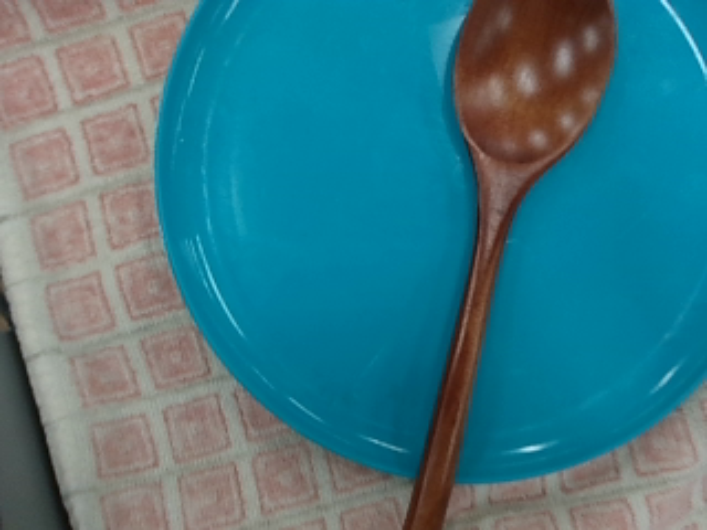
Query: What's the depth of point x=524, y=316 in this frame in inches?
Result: 7.8
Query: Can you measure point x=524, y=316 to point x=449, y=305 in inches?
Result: 0.9
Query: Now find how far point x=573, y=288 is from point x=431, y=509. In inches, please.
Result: 2.9
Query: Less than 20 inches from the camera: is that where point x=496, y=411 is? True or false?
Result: True.
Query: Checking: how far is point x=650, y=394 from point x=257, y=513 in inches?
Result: 4.7
